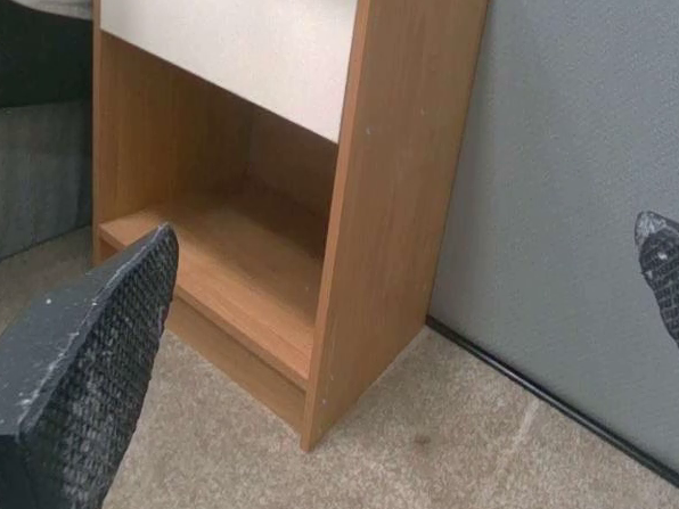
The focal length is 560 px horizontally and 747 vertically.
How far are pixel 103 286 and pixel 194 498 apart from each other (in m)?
0.402

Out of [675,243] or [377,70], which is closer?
[675,243]

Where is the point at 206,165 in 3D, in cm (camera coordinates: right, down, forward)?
(-17.1, -8.7, 72.0)

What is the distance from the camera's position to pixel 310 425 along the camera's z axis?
19.92 inches

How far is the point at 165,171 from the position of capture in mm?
666

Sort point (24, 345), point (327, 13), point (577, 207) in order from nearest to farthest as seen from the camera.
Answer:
point (24, 345), point (327, 13), point (577, 207)

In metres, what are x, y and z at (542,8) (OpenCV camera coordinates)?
(0.203, -0.184, 0.537)

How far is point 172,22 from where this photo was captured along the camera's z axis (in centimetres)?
48.8

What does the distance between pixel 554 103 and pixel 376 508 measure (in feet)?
1.131

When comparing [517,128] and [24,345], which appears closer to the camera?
[24,345]

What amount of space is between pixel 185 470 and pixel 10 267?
12.31 inches

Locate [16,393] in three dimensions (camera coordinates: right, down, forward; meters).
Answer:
(-0.045, 0.015, 0.079)

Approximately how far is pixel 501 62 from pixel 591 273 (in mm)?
192

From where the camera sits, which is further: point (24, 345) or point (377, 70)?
point (377, 70)

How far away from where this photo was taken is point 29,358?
0.278ft

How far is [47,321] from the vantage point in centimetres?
9.1

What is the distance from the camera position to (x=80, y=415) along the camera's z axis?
8.6cm

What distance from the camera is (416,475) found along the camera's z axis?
523 mm

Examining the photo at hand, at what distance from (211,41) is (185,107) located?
0.201 meters

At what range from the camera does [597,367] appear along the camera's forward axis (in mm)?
589

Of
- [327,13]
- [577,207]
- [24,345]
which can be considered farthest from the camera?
[577,207]

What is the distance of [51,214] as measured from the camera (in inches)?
26.25

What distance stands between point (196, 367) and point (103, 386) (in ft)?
1.631
